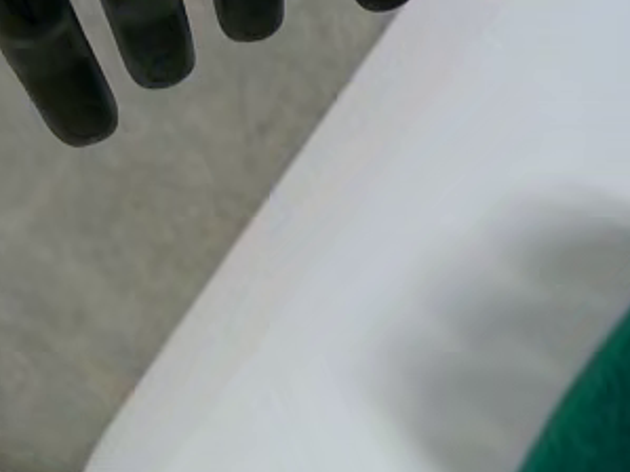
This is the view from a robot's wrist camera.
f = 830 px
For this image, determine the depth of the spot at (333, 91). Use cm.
57 centimeters
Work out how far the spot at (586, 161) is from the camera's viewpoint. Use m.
0.26 meters
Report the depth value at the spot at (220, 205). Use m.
0.57 meters
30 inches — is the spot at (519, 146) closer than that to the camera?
yes
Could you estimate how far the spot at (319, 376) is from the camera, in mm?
331 millimeters
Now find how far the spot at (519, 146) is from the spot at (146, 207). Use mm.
321 millimeters
